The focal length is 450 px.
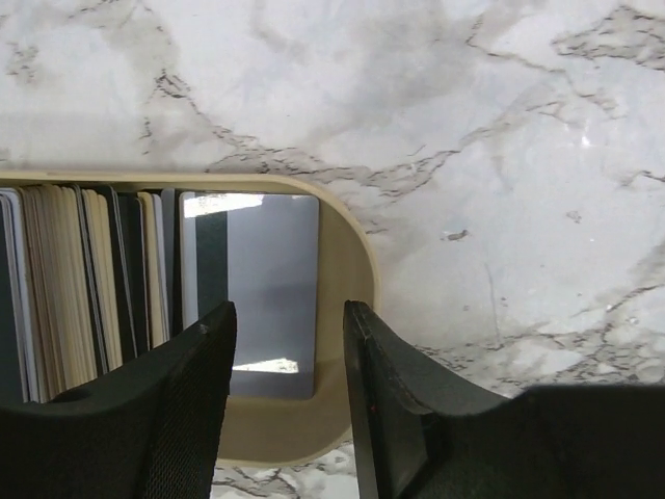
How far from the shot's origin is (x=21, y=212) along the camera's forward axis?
17.4cm

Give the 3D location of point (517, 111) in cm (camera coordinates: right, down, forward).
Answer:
(7.1, -5.3, 17.6)

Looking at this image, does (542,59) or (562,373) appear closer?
(542,59)

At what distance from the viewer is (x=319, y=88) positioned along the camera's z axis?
0.18m

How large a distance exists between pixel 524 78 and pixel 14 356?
238mm

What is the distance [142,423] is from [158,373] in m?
0.02

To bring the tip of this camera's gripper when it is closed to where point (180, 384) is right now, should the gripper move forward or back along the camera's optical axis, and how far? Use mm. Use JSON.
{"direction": "back", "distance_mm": 68}

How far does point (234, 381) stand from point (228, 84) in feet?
0.40

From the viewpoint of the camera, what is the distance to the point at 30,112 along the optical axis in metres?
0.18

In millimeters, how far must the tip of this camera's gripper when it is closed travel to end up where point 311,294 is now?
30

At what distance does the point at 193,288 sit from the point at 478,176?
0.402 feet

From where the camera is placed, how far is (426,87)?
175 mm

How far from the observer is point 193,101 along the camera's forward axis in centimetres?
17.7

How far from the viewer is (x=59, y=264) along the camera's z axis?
179 millimetres

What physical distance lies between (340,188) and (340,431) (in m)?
0.10

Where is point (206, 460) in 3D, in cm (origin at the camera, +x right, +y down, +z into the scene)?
(-2.8, 4.7, 9.8)

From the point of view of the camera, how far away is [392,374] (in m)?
0.09

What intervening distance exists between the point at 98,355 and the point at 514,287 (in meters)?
0.18

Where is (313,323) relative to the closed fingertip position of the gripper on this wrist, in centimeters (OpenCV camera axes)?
(0.6, 0.9, 3.3)

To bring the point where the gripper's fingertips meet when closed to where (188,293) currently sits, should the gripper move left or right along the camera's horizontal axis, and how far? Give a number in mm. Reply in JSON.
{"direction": "left", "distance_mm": 45}

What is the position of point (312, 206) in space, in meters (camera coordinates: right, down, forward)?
(-0.008, -0.016, 0.173)

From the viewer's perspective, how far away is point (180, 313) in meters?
0.18

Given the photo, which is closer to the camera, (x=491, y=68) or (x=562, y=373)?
(x=491, y=68)

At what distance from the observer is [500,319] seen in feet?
0.62
